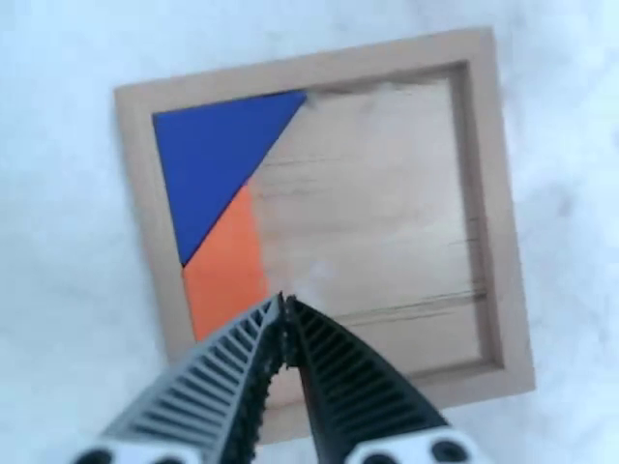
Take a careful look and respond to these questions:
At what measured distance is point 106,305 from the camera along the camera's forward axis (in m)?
0.14

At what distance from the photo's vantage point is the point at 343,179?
134 mm

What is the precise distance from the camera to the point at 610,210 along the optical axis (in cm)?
14.1

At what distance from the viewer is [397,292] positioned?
0.14 metres

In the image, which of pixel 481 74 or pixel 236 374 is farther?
pixel 481 74

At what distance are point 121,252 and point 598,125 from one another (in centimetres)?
15.3

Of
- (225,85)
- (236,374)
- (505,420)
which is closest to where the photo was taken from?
(236,374)

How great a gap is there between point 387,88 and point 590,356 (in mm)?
112

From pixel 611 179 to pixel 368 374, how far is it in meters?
0.11

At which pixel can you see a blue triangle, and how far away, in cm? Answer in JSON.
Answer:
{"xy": [219, 156], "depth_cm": 12.4}

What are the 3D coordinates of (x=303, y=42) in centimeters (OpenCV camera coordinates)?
(0.1, -5.4, 13.0)

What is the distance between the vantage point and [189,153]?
12.4cm

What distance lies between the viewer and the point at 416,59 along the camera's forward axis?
129mm

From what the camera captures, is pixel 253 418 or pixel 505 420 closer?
pixel 253 418

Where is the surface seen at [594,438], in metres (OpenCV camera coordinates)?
(0.103, 0.074, 0.152)

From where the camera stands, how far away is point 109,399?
0.14 metres

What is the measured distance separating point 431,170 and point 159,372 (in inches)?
4.20

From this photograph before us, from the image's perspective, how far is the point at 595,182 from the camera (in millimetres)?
140
